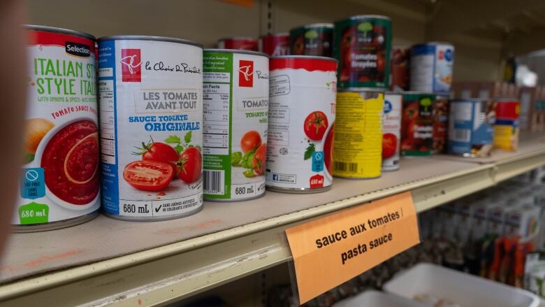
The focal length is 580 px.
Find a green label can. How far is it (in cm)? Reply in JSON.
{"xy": [235, 123], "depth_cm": 50.9}
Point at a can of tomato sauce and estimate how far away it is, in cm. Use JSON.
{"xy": [59, 133], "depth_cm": 42.0}
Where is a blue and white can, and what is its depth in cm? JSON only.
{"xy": [150, 126], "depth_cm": 43.8}
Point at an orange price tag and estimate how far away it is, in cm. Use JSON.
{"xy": [351, 242], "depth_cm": 54.0}
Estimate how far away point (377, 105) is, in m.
0.63
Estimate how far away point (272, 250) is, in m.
0.48
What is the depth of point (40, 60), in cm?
40.5
